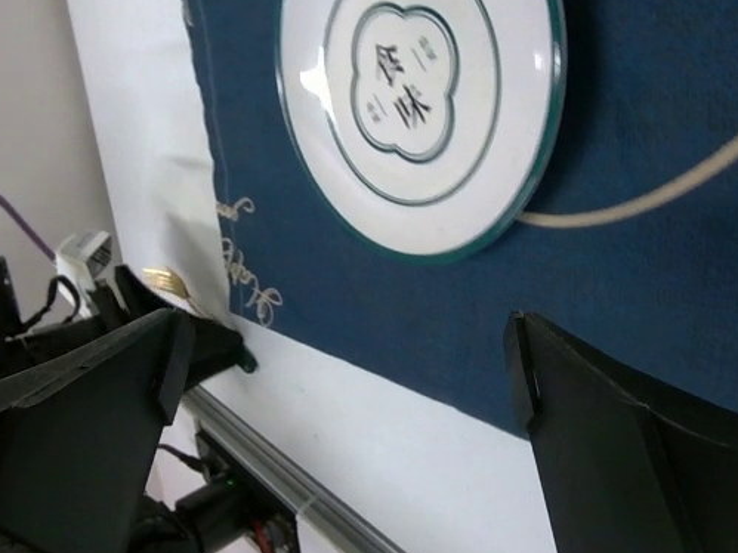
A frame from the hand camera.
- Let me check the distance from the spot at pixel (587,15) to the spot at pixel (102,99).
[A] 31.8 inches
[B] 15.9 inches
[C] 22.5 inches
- C
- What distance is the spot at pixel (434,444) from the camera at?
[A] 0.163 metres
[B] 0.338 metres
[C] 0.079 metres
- B
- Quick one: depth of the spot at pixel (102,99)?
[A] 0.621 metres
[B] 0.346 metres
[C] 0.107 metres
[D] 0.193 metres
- A
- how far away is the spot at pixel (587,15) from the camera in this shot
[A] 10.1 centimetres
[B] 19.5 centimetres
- B
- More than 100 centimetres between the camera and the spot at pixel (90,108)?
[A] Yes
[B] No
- B
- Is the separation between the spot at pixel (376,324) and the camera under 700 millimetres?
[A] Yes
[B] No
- A
